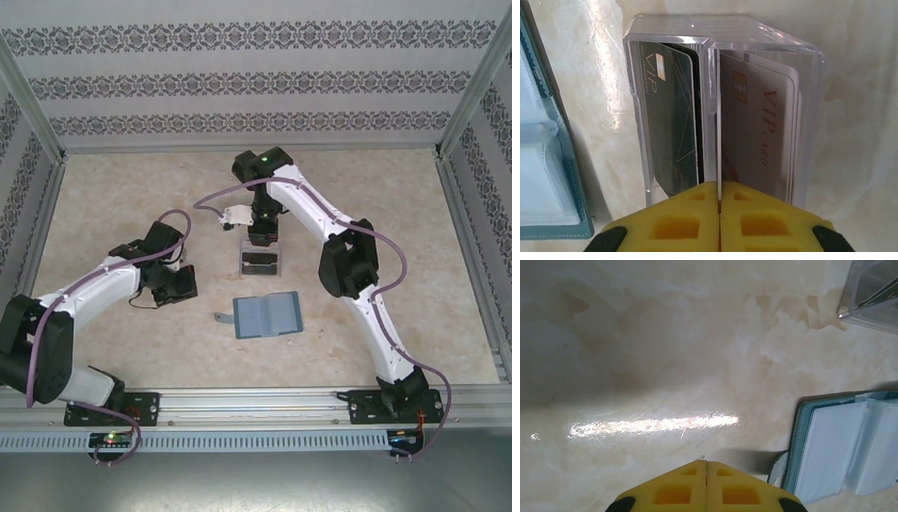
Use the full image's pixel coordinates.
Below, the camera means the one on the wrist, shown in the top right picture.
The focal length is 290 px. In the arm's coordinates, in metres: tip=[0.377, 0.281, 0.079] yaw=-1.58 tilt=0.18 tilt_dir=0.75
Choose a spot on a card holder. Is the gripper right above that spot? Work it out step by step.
Card holder: at (529, 150)
Where the gripper would land: (735, 113)
Error right in the image ~ -0.118 m
Error up in the image ~ -0.024 m
Image right, in the arm's axes = (cos(yaw), sin(yaw)) = (cos(-1.58), sin(-1.58)) = (-0.009, -1.000)
Image up, in the arm's axes = (-sin(yaw), cos(yaw)) = (1.000, -0.009)
Move = error right * image right + error up * image up = -0.118 * (-0.009, -1.000) + (-0.024) * (1.000, -0.009) = (-0.023, 0.118) m
Target = tip + move = (0.377, 0.281) + (-0.023, 0.118) = (0.354, 0.399) m
Distance to move = sqrt((-0.023)**2 + 0.118**2) = 0.120 m
Lined up (within 0.02 m)? 0.120 >= 0.02, so no
